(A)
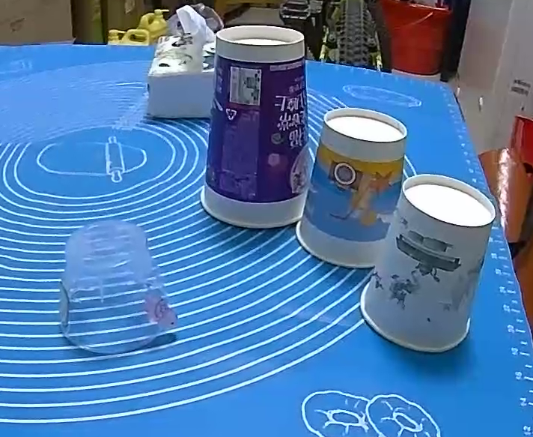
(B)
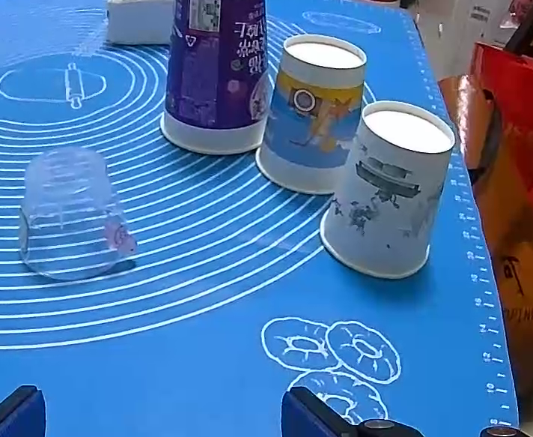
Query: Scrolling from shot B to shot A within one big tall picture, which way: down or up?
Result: up
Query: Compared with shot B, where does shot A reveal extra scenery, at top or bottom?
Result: top
